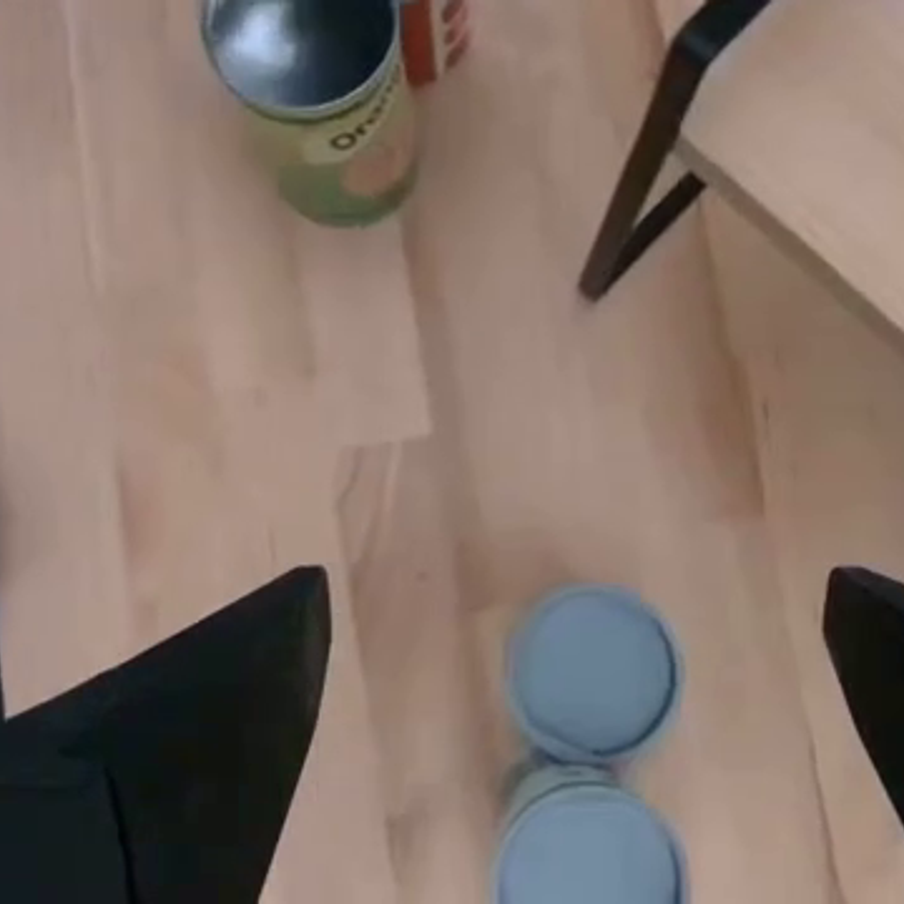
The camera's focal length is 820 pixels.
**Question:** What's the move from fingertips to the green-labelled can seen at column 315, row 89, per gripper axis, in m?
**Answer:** Left: 0.078 m, then up: 0.075 m, then forward: 0.203 m

